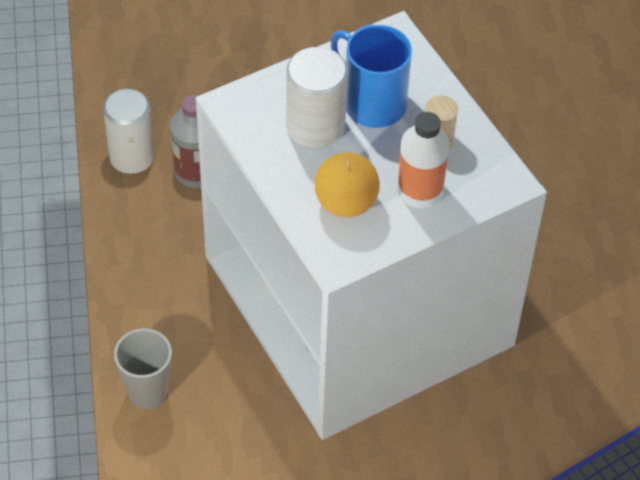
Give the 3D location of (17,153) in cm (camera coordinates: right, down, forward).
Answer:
(-65.3, -18.7, 375.7)

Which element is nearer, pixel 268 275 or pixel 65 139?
pixel 268 275

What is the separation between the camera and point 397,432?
2.324 metres

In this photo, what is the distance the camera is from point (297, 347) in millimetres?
2383

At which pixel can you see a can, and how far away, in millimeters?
(129, 131), 2478 millimeters

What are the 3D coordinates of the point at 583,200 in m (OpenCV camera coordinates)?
(0.386, -0.058, 2.550)

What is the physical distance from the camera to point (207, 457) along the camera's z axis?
2.297m

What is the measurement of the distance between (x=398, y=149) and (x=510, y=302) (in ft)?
0.947

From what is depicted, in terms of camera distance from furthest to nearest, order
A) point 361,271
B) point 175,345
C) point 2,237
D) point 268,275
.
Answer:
point 2,237, point 175,345, point 268,275, point 361,271

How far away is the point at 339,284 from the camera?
203.1 cm

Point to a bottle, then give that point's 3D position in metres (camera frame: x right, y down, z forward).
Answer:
[423, 162], at (0.120, -0.090, 2.023)

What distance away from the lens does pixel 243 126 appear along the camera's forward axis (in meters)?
2.164

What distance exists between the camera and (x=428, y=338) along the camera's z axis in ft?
7.381

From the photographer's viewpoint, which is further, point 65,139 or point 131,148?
point 65,139

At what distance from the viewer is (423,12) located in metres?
2.757

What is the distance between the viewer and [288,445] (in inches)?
90.93

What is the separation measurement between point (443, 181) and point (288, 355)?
420mm

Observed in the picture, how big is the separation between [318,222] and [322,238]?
24 mm

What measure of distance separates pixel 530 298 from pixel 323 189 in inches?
20.49
